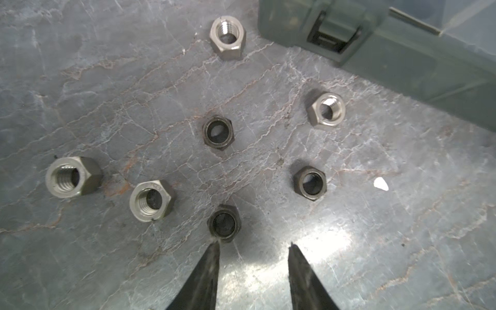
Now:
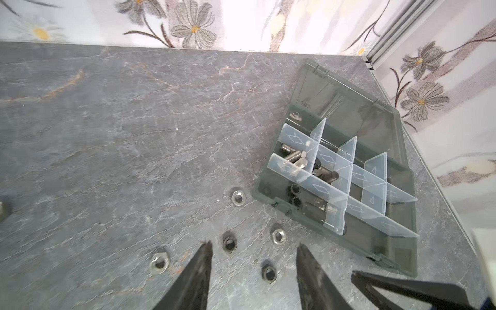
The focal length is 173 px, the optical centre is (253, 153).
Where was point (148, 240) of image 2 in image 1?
[48, 138]
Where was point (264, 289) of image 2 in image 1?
[301, 210]
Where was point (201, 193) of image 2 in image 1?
[145, 39]
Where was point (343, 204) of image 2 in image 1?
out of view
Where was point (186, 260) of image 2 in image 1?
[135, 170]
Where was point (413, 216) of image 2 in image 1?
out of view
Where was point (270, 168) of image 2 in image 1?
out of view
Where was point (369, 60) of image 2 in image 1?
out of view
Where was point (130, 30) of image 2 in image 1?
out of view
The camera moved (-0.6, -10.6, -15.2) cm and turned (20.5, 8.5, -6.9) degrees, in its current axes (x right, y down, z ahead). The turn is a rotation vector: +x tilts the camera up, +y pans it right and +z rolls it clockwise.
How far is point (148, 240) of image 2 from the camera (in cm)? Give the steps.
Same point in image 1: (48, 138)
Lens distortion: small, but non-square pixels can throw off triangulation
Depth ≈ 24.9 cm
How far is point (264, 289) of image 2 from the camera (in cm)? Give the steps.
Same point in image 1: (301, 210)
Lens distortion: small, but non-square pixels can throw off triangulation
Depth ≈ 26.2 cm
